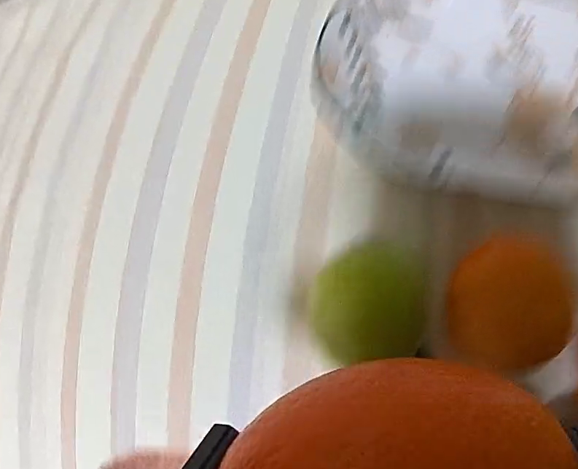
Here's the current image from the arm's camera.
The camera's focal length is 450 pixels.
Question: So how far away from us is the point at column 51, row 112 in this picture (cm)? Return JSON.
Answer: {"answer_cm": 30.2}

Question: Let me know the depth of the point at column 530, row 102. Measure in cm. Return JSON.
Answer: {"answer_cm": 23.6}

Question: The point at column 523, row 208 or the point at column 216, row 68: which one is farther away from the camera? Return JSON.
Answer: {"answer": "point at column 216, row 68"}

Question: Is the point at column 170, row 258 more distant from the camera than 30 centimetres? Return JSON.
Answer: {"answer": false}

Question: Give me the direct distance from the point at column 530, row 102 to the point at column 410, row 138. Measure in cm. Return JSON.
Answer: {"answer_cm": 8.2}

Question: I'm checking: the point at column 22, row 384 further than 56 centimetres from the camera? Return JSON.
Answer: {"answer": false}

Question: I'd like the distance from the camera to the point at column 410, row 138. Measure in cm. Return JSON.
Answer: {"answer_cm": 23.7}

